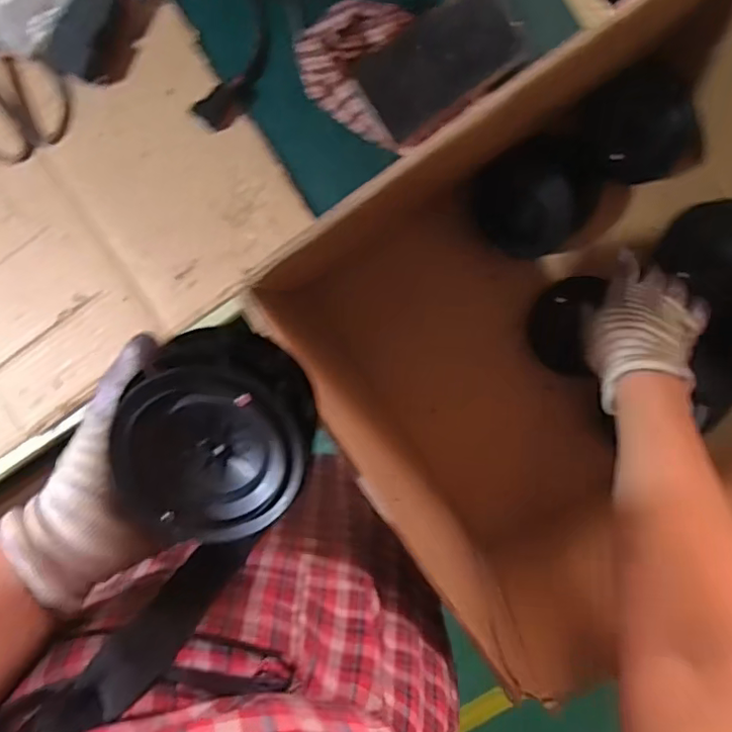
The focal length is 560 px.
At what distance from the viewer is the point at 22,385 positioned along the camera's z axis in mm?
585

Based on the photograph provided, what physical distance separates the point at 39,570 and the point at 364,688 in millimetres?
194

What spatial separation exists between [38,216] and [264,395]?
1.353 feet

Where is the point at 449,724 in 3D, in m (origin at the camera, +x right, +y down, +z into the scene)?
(0.057, 0.246, 0.387)

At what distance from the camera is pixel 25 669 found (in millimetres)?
307

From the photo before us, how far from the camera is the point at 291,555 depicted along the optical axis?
0.445 metres

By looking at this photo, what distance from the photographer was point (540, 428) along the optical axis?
62.4 centimetres

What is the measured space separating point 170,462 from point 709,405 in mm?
542

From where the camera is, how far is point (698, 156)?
1.930 feet

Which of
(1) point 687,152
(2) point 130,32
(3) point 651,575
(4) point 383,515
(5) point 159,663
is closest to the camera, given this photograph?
(5) point 159,663

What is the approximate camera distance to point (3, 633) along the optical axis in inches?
11.71

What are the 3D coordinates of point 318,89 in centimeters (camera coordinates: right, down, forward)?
(-4.1, -24.1, 49.4)

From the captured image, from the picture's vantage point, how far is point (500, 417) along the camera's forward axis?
637 millimetres

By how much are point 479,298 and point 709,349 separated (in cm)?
24.1

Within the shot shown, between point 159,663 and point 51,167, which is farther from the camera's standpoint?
point 51,167

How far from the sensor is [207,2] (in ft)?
1.727

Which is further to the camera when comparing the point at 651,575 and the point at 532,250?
the point at 532,250

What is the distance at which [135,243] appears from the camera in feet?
1.833

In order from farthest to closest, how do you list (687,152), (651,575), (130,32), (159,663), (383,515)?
1. (687,152)
2. (130,32)
3. (383,515)
4. (651,575)
5. (159,663)

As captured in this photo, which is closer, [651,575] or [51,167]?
[651,575]

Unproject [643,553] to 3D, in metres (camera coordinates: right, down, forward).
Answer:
(0.174, 0.118, 0.351)

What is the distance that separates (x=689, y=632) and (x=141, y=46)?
0.628 m

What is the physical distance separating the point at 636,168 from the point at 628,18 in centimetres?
24.9
